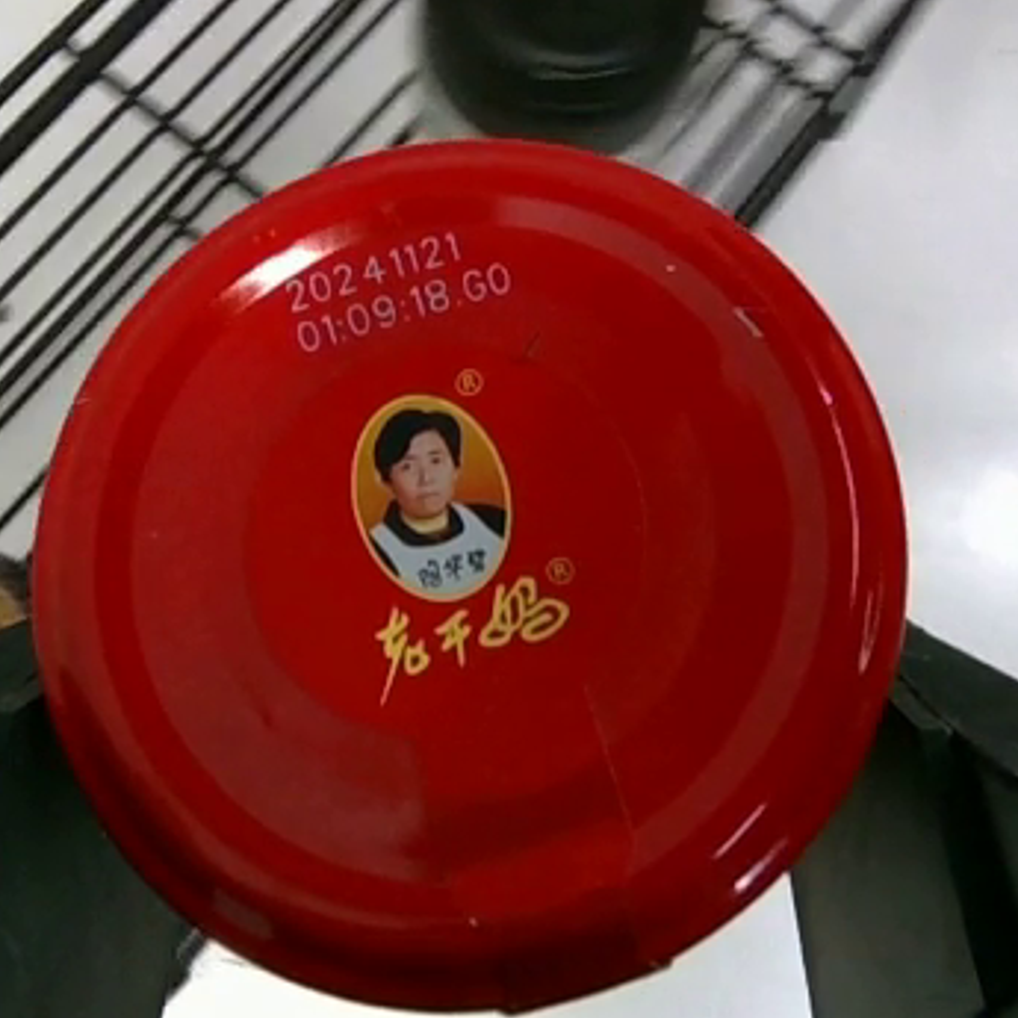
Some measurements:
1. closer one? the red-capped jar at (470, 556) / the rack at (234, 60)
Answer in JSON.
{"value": "red-capped jar"}
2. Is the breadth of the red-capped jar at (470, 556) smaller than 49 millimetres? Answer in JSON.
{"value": false}
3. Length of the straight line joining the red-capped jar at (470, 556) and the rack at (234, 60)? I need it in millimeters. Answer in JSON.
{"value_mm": 453}
